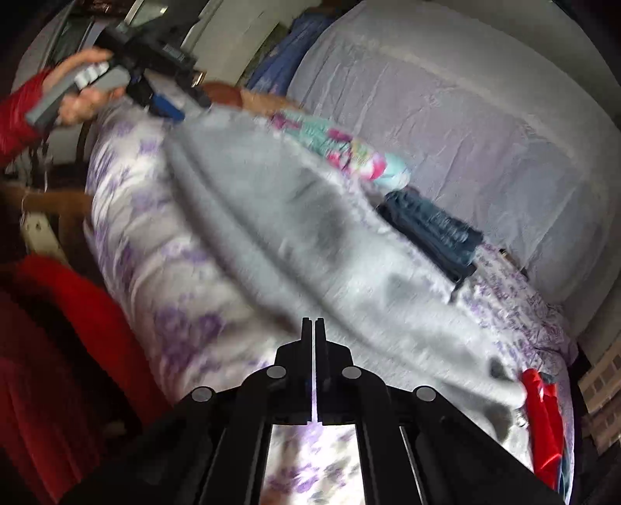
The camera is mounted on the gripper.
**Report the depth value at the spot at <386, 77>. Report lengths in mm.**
Approx. 817 mm.

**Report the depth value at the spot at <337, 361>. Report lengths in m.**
Approx. 0.091 m.

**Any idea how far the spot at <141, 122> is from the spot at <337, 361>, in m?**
Approx. 0.433 m.

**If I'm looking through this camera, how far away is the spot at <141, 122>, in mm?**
Approx. 262 mm.

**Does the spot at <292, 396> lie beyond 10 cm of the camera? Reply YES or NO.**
NO.

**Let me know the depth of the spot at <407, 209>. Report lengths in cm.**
Approx. 50.8 cm.

